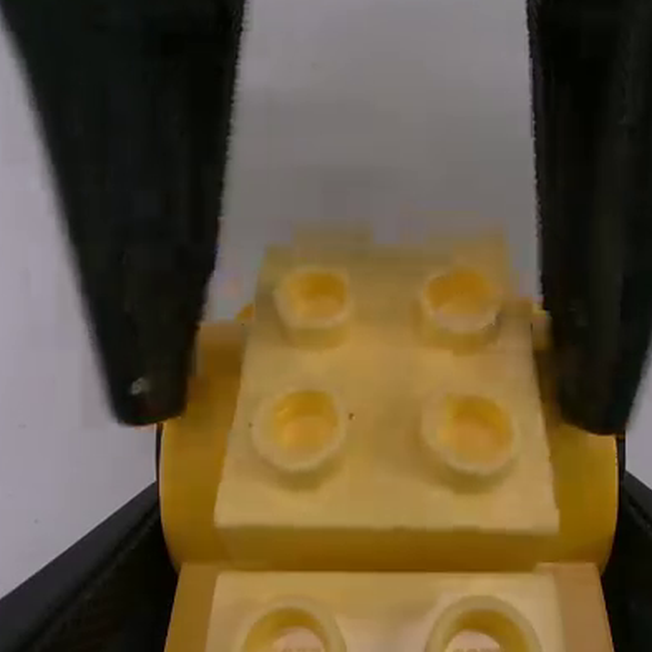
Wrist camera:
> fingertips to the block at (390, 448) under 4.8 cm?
yes
